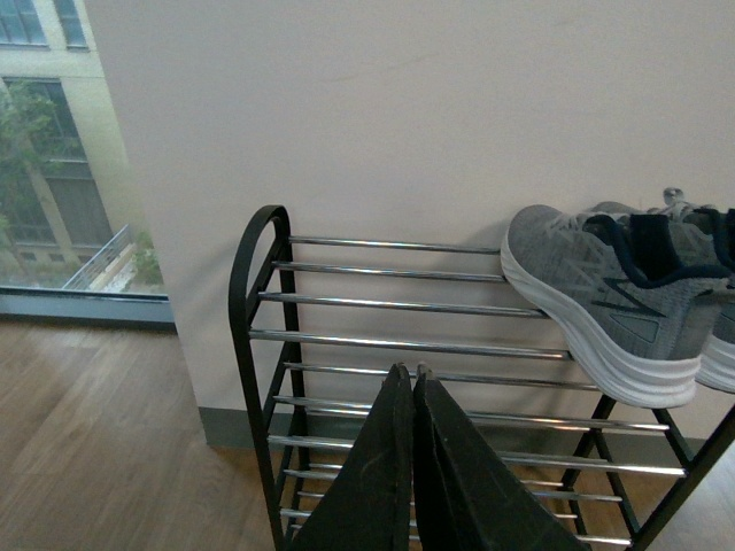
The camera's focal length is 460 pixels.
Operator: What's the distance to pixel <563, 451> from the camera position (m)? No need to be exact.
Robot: Pixel <563, 451> sits about 0.76 m away.
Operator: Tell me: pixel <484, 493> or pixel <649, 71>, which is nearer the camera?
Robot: Pixel <484, 493>.
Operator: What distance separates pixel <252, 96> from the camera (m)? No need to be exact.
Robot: It's about 0.48 m away.
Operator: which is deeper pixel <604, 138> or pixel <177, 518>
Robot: pixel <177, 518>
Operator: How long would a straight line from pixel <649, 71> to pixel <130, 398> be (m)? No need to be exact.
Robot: 1.02 m or so.
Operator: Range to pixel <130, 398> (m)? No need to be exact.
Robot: Pixel <130, 398> sits about 0.95 m away.
